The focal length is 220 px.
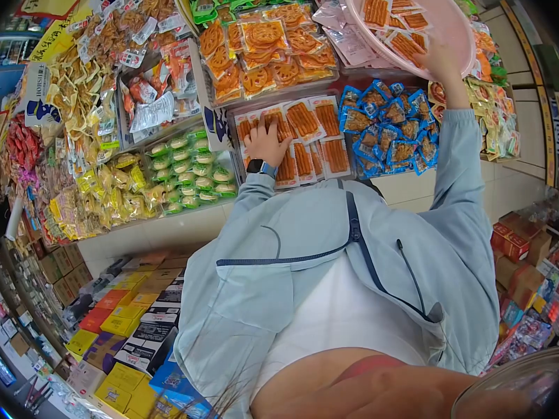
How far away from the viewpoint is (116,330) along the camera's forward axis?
0.70 metres

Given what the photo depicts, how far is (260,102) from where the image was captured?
1.740 ft

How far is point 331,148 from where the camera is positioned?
541 millimetres

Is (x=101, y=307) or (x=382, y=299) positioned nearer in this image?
(x=382, y=299)

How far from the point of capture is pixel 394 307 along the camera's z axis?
163 mm

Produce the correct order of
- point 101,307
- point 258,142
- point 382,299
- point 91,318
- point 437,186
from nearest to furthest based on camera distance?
point 382,299, point 437,186, point 258,142, point 91,318, point 101,307

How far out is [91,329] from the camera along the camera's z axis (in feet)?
2.28

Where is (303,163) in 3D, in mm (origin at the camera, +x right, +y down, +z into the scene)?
(64, -121, 554)

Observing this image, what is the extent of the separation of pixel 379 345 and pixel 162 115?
0.61m

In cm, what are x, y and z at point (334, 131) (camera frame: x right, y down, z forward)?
(14.6, -20.4, 52.9)

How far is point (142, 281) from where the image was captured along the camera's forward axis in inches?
47.80

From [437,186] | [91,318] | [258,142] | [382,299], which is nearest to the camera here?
[382,299]

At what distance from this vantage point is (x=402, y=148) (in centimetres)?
50.1

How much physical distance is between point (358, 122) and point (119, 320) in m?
1.32

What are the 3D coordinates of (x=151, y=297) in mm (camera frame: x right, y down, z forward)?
(-780, 535, 1075)

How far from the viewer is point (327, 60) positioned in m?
0.38

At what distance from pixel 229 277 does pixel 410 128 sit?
1.845ft

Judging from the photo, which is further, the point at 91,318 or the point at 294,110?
the point at 91,318

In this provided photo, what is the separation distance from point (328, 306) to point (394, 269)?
0.08 m

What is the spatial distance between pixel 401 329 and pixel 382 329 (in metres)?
0.02

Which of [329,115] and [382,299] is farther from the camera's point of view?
[329,115]

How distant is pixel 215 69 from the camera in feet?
1.31

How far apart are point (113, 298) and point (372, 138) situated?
158.3 centimetres
